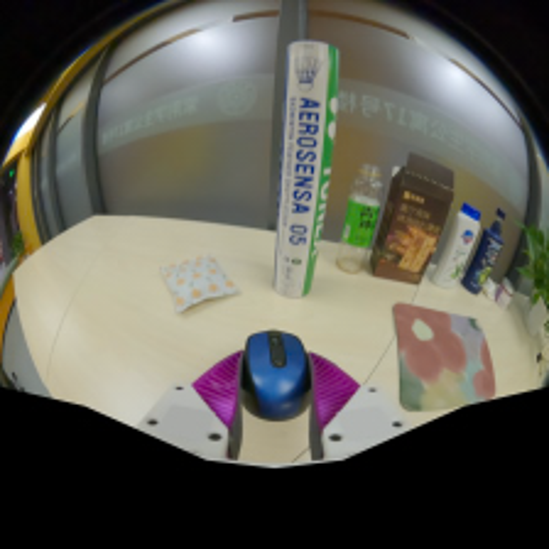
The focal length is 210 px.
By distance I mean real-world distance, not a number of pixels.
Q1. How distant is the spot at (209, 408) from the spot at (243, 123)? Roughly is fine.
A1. about 63 cm

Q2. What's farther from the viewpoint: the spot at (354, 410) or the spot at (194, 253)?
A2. the spot at (194, 253)

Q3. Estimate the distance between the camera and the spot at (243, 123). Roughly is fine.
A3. about 48 cm

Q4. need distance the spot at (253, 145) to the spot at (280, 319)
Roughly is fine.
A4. about 48 cm

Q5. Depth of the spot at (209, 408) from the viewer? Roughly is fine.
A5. about 8 cm

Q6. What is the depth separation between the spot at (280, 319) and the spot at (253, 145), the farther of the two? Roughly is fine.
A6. about 21 cm

